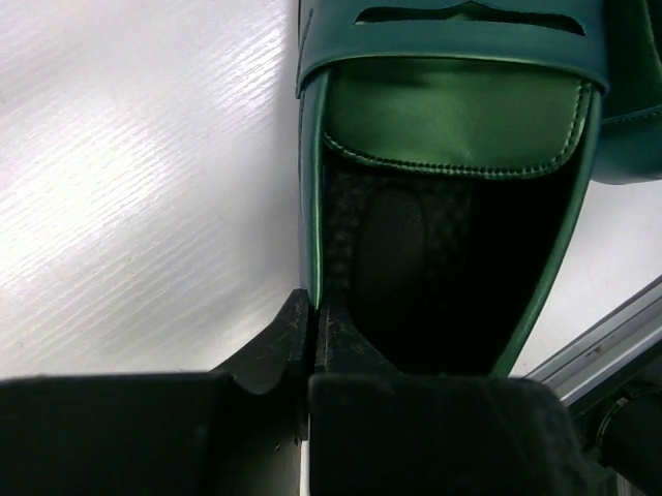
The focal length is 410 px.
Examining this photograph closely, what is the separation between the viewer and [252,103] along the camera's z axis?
185 mm

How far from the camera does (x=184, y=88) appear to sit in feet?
0.581

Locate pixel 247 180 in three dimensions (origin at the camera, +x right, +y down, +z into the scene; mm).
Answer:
(-41, -35, 193)

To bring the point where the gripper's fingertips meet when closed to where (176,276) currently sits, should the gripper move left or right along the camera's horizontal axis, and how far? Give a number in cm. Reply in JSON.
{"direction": "left", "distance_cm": 7.1}

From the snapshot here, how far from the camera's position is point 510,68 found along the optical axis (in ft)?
0.398

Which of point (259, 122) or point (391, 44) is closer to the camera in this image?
point (391, 44)

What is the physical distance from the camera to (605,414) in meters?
0.276

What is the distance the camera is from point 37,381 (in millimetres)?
34

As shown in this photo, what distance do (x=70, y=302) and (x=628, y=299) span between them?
0.334 metres

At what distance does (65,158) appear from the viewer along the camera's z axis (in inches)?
6.80

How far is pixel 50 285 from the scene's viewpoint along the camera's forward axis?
184mm

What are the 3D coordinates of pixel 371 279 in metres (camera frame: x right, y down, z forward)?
(0.017, 0.012, 0.185)

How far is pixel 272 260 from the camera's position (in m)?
0.206

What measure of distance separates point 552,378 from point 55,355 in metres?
0.295

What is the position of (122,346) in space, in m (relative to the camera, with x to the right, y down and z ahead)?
(-0.105, 0.046, 0.199)

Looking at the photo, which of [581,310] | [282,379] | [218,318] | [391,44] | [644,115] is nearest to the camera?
[282,379]

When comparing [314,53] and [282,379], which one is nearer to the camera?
[282,379]

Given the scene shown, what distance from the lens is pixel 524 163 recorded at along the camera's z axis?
0.131m

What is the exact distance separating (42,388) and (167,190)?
167 mm

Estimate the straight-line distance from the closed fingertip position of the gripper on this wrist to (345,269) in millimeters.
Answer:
37

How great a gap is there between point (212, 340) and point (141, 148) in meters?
0.100

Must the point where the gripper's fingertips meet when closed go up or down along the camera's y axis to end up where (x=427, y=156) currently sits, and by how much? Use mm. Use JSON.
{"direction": "up", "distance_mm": 48}

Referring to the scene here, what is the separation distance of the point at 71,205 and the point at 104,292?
4.3 cm

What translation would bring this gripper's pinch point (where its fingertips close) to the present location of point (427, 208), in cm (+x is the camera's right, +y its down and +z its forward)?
(4.7, -3.6, 2.8)

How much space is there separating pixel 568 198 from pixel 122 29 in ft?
0.604

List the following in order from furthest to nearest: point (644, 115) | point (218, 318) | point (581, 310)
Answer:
1. point (581, 310)
2. point (218, 318)
3. point (644, 115)

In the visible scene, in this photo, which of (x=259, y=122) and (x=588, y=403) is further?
(x=588, y=403)
